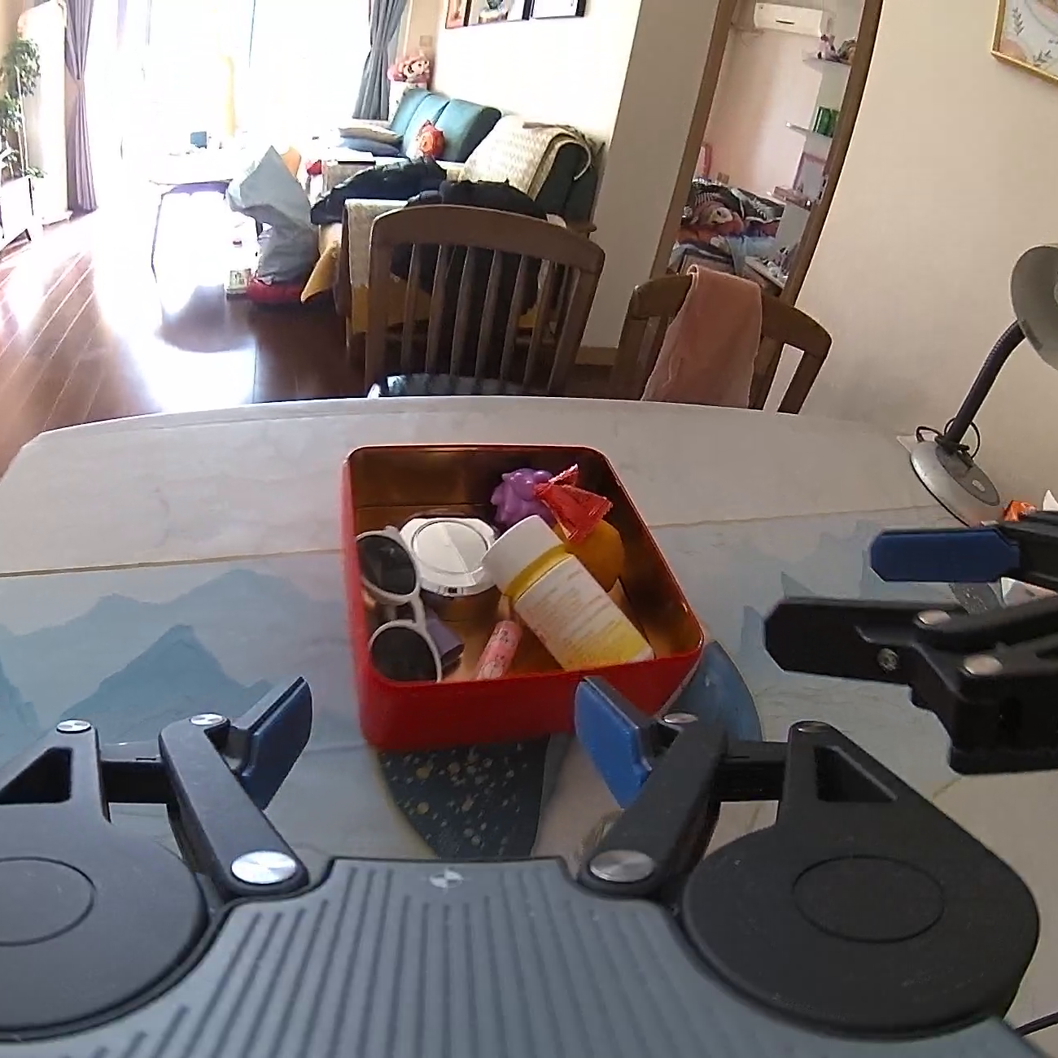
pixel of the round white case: column 451, row 554
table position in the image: column 166, row 487
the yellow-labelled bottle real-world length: 3.6 inches
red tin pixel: column 499, row 713
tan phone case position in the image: Tan phone case not visible
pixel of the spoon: Not in frame
